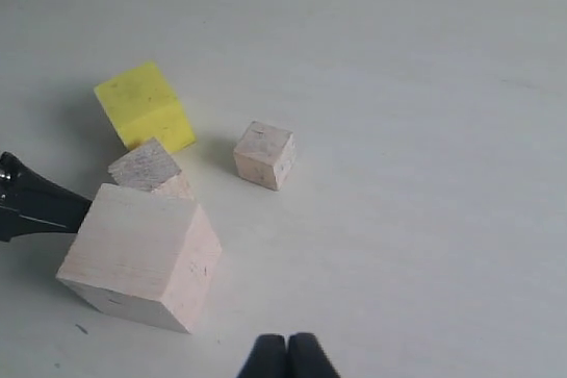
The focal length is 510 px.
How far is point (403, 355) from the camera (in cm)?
38.3
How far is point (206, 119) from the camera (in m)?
0.516
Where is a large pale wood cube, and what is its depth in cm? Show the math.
Position in the image: (142, 257)
Opposite edges: (78, 233), (210, 277)
Size in the image = √((210 - 78)² + (277 - 233)²) = 139 px
True size ≈ 10.6 cm
Depth = focal length · true size / size in the image = 510 · 10.6 / 139 = 38.9 cm
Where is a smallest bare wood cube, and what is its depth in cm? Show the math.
Position in the image: (264, 155)
Opposite edges: (237, 144), (293, 165)
Size in the image = √((293 - 237)² + (165 - 144)²) = 60 px
True size ≈ 5.5 cm
Depth = focal length · true size / size in the image = 510 · 5.5 / 60 = 46.8 cm
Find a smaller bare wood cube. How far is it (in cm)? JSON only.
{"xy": [147, 169], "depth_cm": 41.8}
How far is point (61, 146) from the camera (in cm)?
52.1
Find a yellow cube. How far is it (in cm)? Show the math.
Position in the image: (144, 109)
Opposite edges: (117, 130), (176, 96)
Size in the image = √((176 - 117)² + (130 - 96)²) = 68 px
True size ≈ 5.9 cm
Depth = focal length · true size / size in the image = 510 · 5.9 / 68 = 44.2 cm
